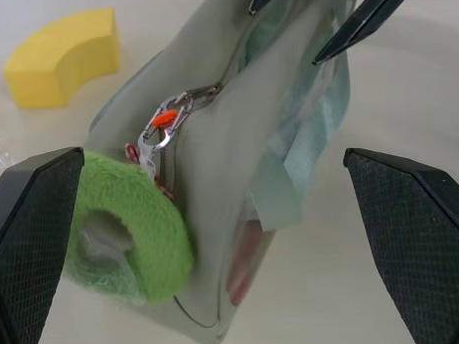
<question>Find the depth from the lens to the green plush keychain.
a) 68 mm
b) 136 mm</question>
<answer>b)</answer>
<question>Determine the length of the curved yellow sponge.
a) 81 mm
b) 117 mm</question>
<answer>b)</answer>
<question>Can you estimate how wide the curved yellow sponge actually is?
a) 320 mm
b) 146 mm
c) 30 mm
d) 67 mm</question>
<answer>d)</answer>
